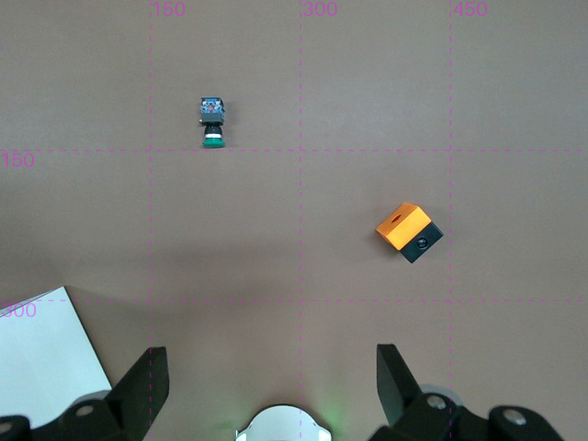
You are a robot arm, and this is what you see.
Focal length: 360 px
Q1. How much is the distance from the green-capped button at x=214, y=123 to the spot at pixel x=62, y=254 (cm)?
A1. 37.6 cm

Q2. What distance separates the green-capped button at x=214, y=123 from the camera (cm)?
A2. 59.9 cm

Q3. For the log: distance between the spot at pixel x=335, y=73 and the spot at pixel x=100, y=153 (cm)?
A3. 43.7 cm

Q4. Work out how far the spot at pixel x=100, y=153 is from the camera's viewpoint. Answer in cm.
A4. 62.6 cm

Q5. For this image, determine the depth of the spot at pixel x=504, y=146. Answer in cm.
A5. 63.1 cm

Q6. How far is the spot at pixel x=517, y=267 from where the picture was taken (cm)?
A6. 66.5 cm

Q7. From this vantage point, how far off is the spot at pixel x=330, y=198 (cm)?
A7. 64.3 cm

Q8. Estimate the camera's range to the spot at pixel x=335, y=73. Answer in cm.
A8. 61.1 cm

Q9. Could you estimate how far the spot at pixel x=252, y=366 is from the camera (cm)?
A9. 68.9 cm

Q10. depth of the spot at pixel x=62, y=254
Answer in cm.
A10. 65.2 cm

